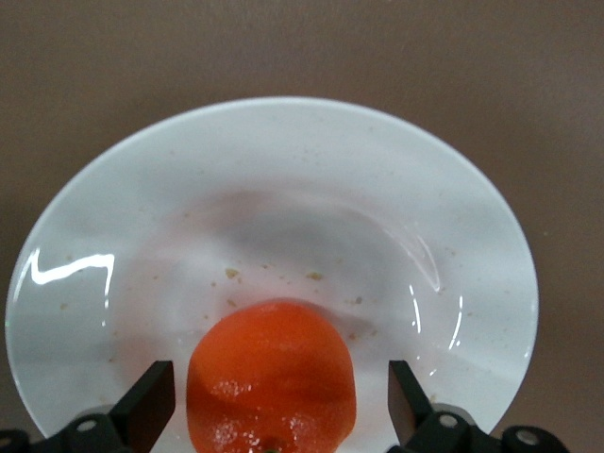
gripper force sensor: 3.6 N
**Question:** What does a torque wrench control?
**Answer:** How tightly a fastener is turned

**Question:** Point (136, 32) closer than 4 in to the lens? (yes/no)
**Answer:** no

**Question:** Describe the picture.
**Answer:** A shiny, round orange item sits on a white dish with a few crumbs, between two black gripper fingers, on a brown surface.

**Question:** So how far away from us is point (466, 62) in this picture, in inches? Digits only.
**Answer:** 5.9

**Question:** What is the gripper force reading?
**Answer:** 3.6 N

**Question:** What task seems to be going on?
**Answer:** Picking up or placing something on a plate

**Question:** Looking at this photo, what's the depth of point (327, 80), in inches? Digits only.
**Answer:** 5.8

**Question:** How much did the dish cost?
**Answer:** Can't tell from the photo

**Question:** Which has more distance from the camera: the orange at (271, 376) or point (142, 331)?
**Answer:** point (142, 331)

